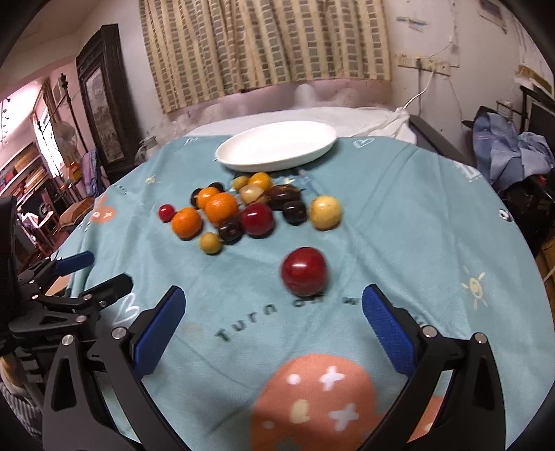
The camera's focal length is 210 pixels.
I'm about to grab the lone red apple at <304, 271>. How wide is it?
I'd estimate 39 mm.
At which pixel can you see the empty white plate, and how far away, in millimetres?
<278, 146>, 459 mm
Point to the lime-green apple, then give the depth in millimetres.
I'd need a view that shows the lime-green apple, and this one doesn't.
